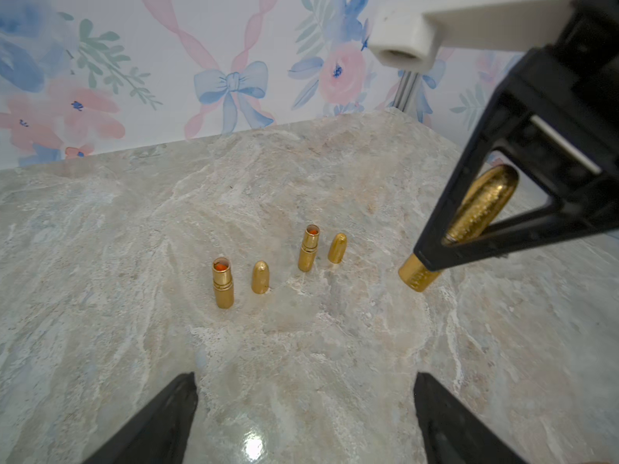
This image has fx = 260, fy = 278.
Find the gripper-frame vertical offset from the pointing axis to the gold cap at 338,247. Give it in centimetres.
down: 7.1 centimetres
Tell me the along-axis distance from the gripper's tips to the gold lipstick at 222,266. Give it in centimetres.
13.8 centimetres
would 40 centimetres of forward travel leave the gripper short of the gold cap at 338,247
no
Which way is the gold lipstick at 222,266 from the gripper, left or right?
left
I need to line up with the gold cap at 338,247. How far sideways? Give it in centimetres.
right: 4.0 centimetres
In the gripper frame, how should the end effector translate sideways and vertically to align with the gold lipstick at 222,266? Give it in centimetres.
left: 7.6 centimetres / down: 4.4 centimetres
